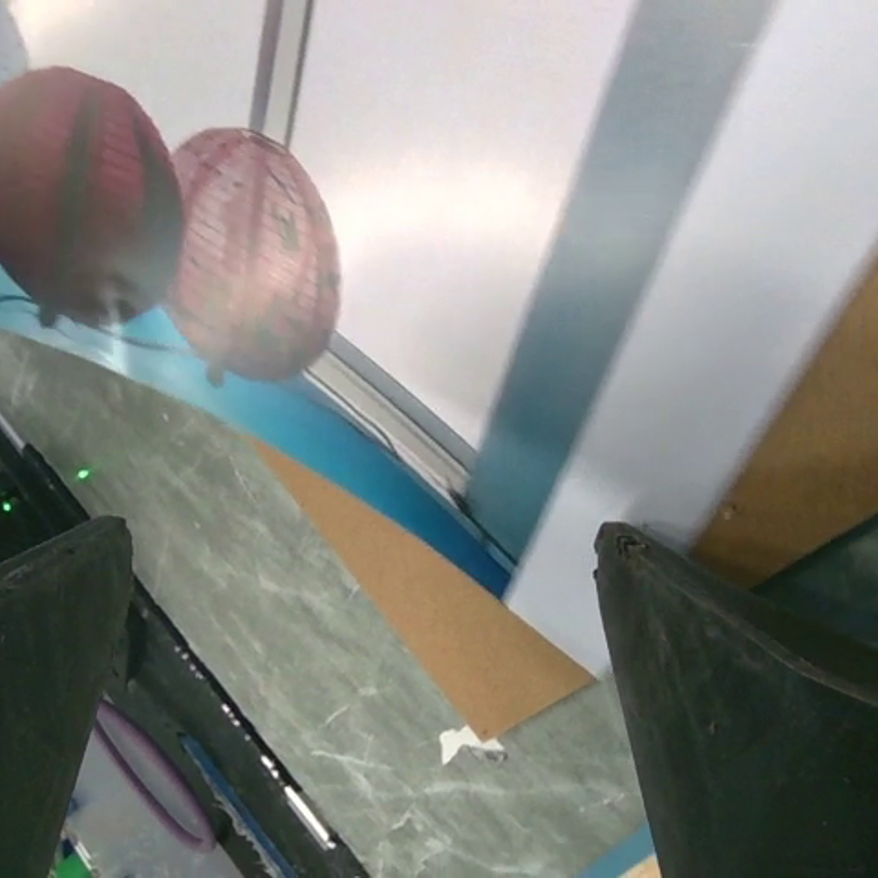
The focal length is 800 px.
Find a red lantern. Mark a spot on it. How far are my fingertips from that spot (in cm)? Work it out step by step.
Where the fingertips would meet: pixel (360, 535), depth ≈ 14.9 cm
Red lantern: pixel (255, 291), depth ≈ 19.1 cm
Forward = object depth - fingertip depth = 19.1 - 14.9 = 4.2 cm
Right of the fingertips ≈ -2.7 cm
Down from the fingertips ≈ -5.3 cm
Total distance = √(forward² + right² + down²) = √(4.2² + (-2.7)² + (-5.3)²) = 7.3 cm
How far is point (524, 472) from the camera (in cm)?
16.5
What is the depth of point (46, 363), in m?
0.350
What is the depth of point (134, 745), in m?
0.456
